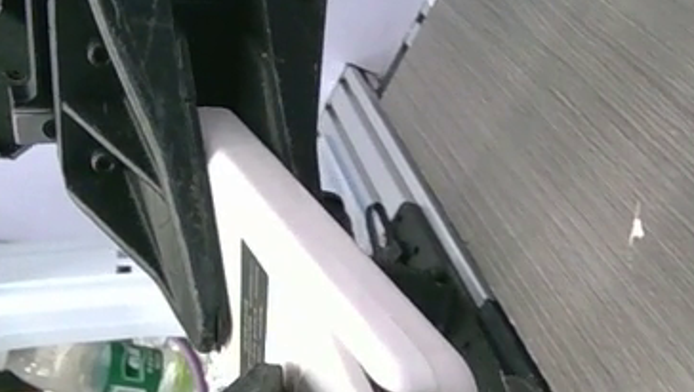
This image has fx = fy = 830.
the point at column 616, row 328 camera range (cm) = 42
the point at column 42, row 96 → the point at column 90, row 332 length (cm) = 27
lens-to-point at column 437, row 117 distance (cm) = 63
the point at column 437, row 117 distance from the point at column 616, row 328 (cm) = 26
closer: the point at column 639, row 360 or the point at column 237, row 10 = point at column 237, row 10
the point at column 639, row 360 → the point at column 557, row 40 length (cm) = 22
